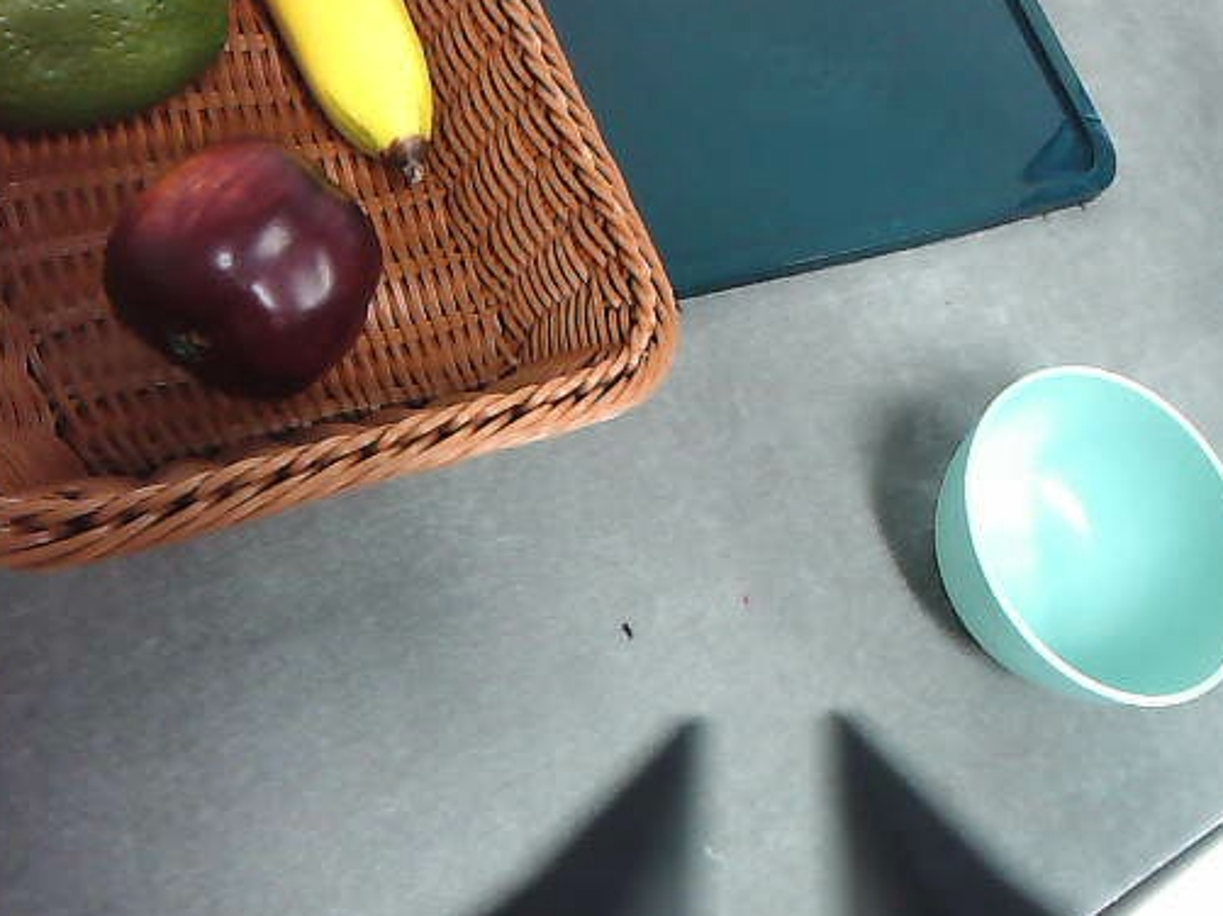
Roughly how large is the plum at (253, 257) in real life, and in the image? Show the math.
Real span ≈ 6.1 cm
Edges: (175, 362), (317, 173)
Span in the image = √((317 - 175)² + (362 - 173)²) = 236 px
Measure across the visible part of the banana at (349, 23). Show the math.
Real span ≈ 3.7 cm
Edges: (289, 50), (402, 0)
Span in the image = √((402 - 289)² + (50 - 0)²) = 124 px
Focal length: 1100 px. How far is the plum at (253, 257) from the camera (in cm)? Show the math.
Distance = focal length · real span / span in the image = 1100 · 6.1 / 236 = 28.4 cm
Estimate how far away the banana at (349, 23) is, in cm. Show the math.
Distance = focal length · real span / span in the image = 1100 · 3.7 / 124 = 32.8 cm
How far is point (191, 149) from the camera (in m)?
0.34
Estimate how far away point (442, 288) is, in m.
0.36
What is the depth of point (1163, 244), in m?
0.52
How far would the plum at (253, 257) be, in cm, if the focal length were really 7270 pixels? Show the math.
Distance = focal length · real span / span in the image = 7270 · 6.1 / 236 = 187.9 cm
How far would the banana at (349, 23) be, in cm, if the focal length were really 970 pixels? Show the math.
Distance = focal length · real span / span in the image = 970 · 3.7 / 124 = 28.9 cm
